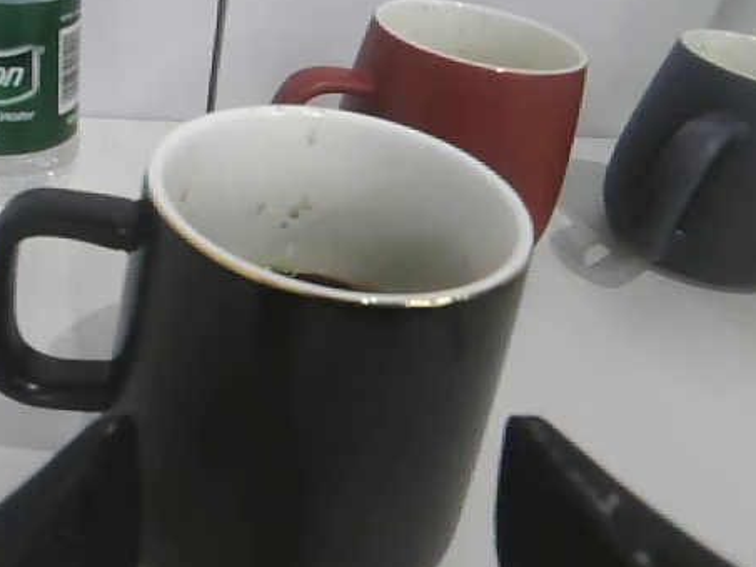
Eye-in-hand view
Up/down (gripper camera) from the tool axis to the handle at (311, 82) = up
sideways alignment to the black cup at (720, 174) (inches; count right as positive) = +6.1
